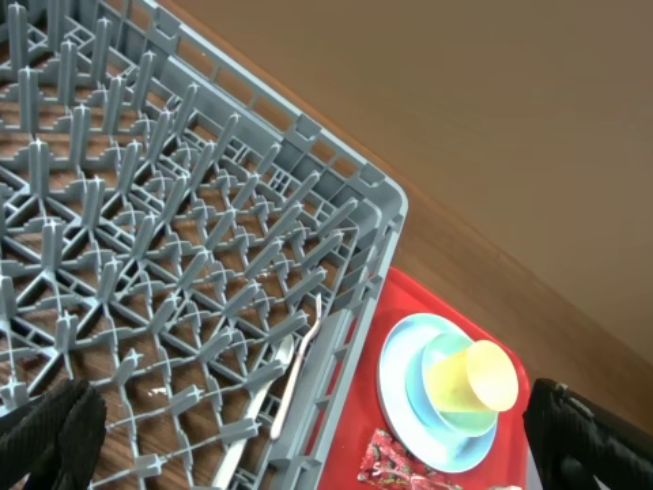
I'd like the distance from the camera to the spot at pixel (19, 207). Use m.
Depth: 0.387 meters.

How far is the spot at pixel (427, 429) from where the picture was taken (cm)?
It's roughly 49.4 centimeters from the lens.

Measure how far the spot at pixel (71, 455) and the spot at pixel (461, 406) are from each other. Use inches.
Around 17.9 inches, point to point.

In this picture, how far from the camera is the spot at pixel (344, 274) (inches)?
Close to 21.3 inches.

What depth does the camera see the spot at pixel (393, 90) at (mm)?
Roughly 619 millimeters.

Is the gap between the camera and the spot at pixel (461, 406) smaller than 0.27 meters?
no

